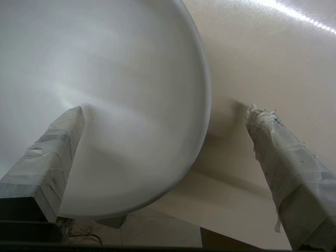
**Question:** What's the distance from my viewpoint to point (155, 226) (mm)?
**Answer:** 1469mm.

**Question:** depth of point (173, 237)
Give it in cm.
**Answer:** 150.4cm.

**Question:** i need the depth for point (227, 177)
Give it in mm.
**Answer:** 165mm.

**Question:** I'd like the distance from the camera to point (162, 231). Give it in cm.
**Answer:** 148.4cm.

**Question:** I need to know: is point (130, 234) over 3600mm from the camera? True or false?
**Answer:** False.

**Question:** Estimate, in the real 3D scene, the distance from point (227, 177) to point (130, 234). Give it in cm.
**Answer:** 153.3cm.

